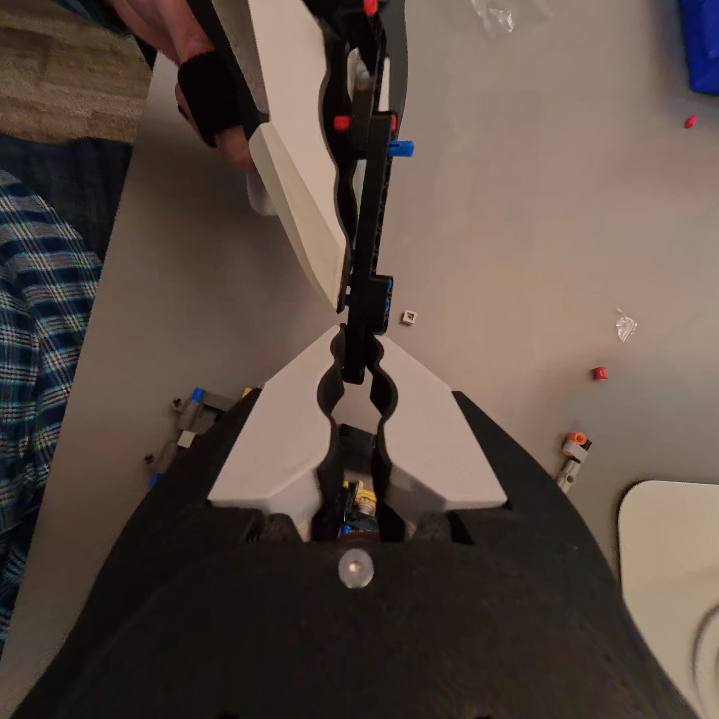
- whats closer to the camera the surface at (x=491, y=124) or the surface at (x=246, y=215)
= surface at (x=246, y=215)
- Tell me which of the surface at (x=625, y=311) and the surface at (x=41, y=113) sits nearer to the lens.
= surface at (x=625, y=311)
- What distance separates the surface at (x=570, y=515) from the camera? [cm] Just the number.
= 6.1
